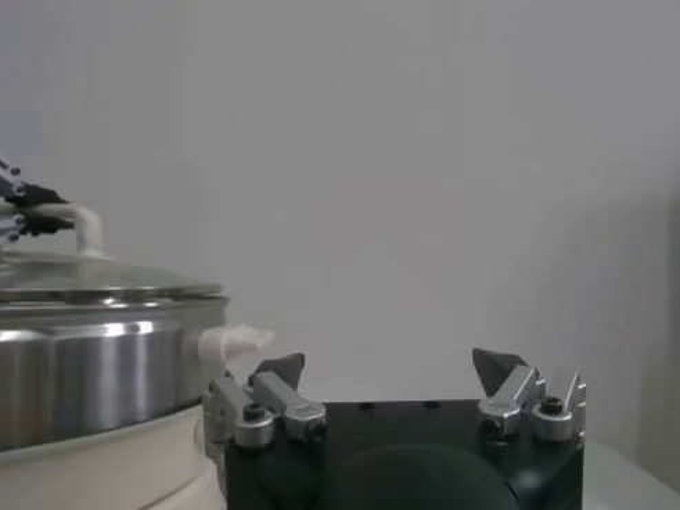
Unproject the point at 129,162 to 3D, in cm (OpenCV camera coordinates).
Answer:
(-32.4, -14.2, 73.7)

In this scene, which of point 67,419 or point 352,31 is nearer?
point 67,419

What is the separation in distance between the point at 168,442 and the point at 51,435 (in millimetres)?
77

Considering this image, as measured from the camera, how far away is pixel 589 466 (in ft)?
1.737

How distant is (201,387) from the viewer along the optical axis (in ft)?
1.152

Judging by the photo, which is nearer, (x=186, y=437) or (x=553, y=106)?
(x=186, y=437)

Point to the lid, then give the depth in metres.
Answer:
[63, 279], 0.296 metres

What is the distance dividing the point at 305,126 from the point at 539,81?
0.383 meters

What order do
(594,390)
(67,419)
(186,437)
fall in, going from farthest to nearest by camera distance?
(594,390), (186,437), (67,419)

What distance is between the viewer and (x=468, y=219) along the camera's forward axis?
28.05 inches

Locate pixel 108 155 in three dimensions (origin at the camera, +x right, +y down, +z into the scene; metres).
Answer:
(-0.356, -0.153, 0.738)

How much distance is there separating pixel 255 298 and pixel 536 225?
459 mm

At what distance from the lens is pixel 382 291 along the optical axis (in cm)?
71.6

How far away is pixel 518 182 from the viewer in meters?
0.709

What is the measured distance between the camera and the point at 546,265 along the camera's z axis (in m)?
0.699

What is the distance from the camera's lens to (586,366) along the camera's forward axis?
0.682 meters

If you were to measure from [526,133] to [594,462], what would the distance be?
486 mm

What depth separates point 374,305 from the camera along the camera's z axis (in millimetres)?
715
